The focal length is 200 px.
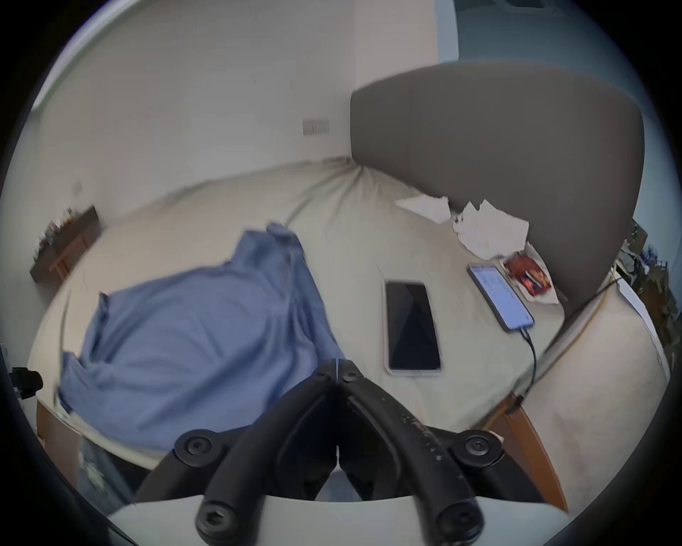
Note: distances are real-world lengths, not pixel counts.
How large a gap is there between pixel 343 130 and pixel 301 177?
0.617m

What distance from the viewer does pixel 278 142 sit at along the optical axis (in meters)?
1.126

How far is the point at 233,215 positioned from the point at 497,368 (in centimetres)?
77.6

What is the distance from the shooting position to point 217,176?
112.2 cm

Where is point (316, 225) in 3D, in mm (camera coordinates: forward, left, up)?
(508, 63, 123)

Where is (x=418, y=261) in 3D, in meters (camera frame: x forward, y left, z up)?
(0.383, -0.154, 0.023)

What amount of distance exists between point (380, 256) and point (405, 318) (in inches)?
6.25

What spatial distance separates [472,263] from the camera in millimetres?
375

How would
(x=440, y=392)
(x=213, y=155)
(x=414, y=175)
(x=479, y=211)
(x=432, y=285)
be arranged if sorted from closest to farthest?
(x=440, y=392)
(x=432, y=285)
(x=479, y=211)
(x=414, y=175)
(x=213, y=155)

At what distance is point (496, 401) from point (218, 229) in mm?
735

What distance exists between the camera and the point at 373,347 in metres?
0.249

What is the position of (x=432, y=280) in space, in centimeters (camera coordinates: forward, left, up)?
(33.8, -16.4, -1.3)

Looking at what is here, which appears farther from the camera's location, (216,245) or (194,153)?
(194,153)

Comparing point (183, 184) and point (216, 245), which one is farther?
point (183, 184)

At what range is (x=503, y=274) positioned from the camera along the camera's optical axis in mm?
339

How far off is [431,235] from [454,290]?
18.8cm

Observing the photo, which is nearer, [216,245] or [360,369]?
[360,369]

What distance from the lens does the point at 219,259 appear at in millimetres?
411

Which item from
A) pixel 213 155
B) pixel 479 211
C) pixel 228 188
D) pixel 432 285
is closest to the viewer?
pixel 432 285

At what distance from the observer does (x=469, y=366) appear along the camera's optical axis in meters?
0.210

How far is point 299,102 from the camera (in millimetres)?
993

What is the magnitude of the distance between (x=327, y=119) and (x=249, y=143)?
55.2 cm

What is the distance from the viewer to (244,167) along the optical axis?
3.798ft
